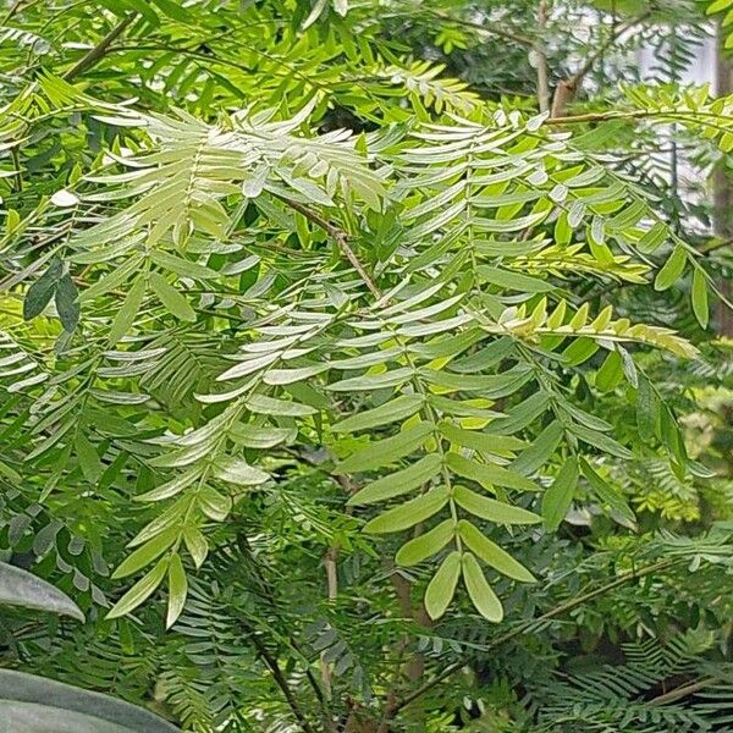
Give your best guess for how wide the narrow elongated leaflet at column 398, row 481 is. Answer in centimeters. About 0.9 cm, judging by the image.
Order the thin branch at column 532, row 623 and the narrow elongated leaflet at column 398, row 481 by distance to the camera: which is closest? I'd say the narrow elongated leaflet.
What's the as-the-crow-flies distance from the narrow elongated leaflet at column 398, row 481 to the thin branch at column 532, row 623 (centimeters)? It's about 47.1 cm.
